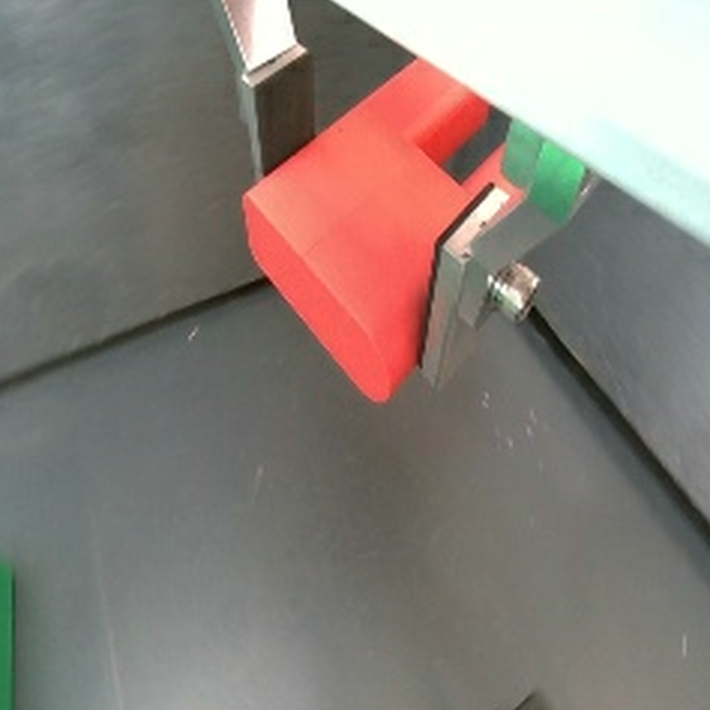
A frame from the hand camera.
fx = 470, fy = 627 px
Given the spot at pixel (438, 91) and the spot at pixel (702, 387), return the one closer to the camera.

the spot at pixel (438, 91)

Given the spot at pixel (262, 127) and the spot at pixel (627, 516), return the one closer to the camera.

the spot at pixel (262, 127)

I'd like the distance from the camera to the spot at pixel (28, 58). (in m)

0.222 m

